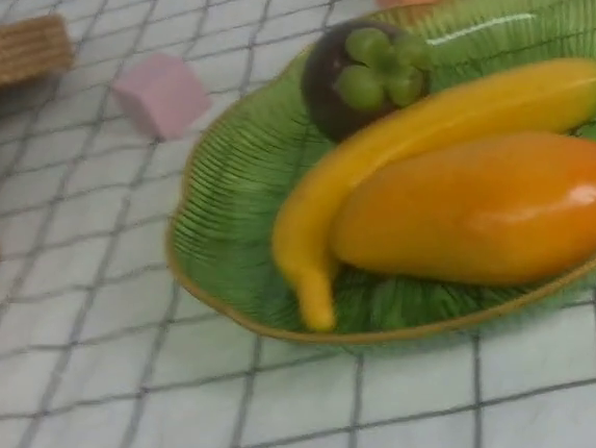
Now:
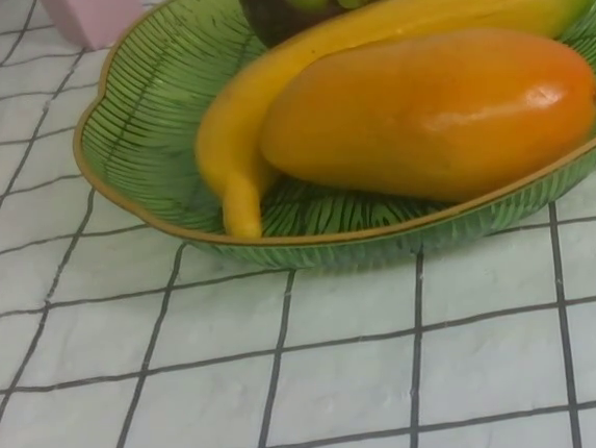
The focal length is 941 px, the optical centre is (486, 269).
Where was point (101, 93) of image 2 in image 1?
[184, 196]
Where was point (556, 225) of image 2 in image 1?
out of view
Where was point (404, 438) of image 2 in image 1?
out of view
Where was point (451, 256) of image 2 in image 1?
[505, 335]
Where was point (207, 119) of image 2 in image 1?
[277, 215]
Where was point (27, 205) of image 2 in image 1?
[117, 295]
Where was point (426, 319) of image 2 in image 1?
[485, 395]
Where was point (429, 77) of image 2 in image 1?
[475, 177]
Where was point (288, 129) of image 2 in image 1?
[351, 225]
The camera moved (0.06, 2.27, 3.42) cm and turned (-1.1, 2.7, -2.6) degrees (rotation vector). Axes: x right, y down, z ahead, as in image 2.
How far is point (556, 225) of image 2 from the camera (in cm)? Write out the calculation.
In image 1: out of view, so can't triangulate
Depth ≈ 33.4 cm
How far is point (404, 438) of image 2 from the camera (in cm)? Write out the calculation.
In image 1: out of view, so can't triangulate
Depth ≈ 28.1 cm
